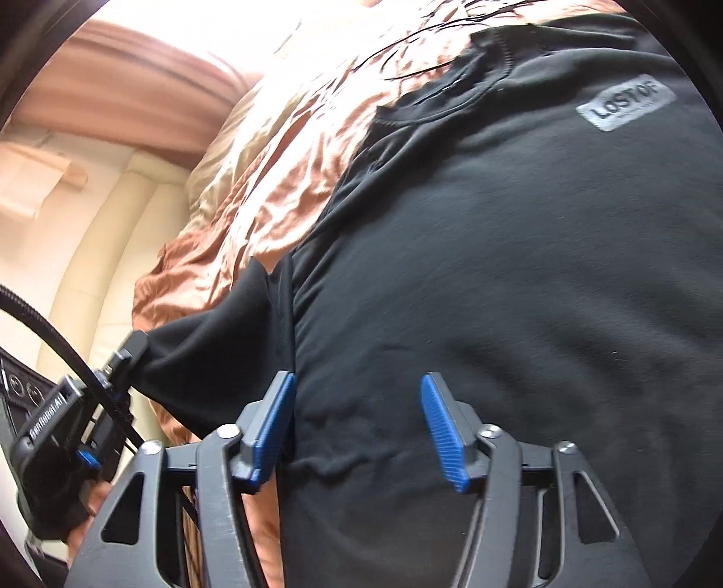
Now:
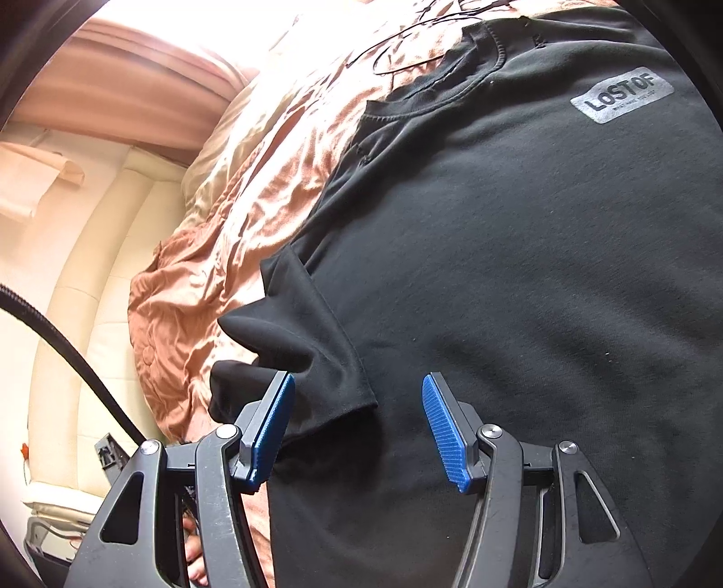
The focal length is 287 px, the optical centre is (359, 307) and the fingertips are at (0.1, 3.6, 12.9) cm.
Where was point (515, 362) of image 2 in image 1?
[528, 362]
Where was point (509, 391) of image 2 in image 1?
[522, 389]
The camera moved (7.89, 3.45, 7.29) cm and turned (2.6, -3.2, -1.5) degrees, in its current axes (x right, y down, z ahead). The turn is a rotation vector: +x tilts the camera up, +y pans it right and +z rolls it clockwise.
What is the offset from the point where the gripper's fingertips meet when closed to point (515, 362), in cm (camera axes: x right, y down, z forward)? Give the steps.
Same point in image 1: (528, 362)
Lens distortion: too large to triangulate
Depth by eye: about 12.7 cm
Right of the camera: about 7.9 cm
Down from the camera: about 2.7 cm
Offset = (right, down, depth) - fingertips = (7.9, 2.7, 12.7) - (0.1, 3.6, 12.9) = (7.8, -0.9, -0.2) cm
Between the fingers? no
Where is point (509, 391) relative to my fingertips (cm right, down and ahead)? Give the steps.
Same point in image 1: (522, 389)
Lens distortion: too large to triangulate
Depth by eye: about 12.6 cm
Right of the camera: about 7.5 cm
Down from the camera: about 4.2 cm
Offset = (right, down, depth) - fingertips = (7.5, 4.2, 12.6) - (0.1, 3.6, 12.9) = (7.4, 0.6, -0.3) cm
Between the fingers? no
